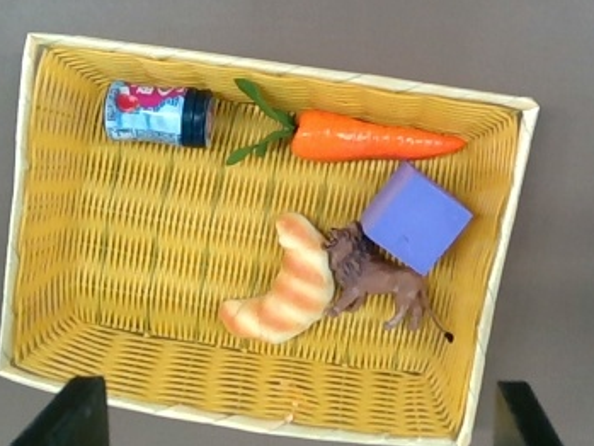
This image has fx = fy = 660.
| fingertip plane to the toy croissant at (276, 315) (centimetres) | 37.4 |
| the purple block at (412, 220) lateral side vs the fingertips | right |
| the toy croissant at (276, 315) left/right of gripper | left |
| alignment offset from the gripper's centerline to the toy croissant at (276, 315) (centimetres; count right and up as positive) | (-4.8, -11.7) |
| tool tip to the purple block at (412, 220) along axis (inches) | 13.4 |
